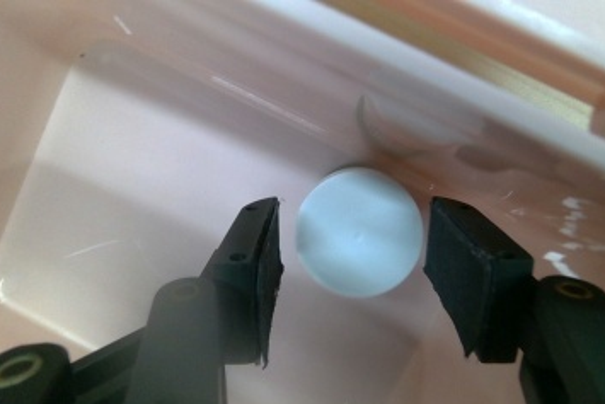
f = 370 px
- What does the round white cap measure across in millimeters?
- ~40 mm
